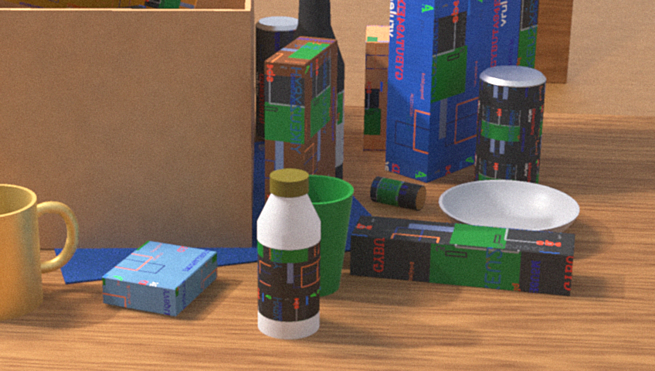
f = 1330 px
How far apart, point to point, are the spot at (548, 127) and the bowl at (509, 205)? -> 1.0 feet
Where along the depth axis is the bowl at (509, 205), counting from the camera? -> 4.3 feet
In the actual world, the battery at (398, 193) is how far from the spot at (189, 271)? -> 0.9 feet
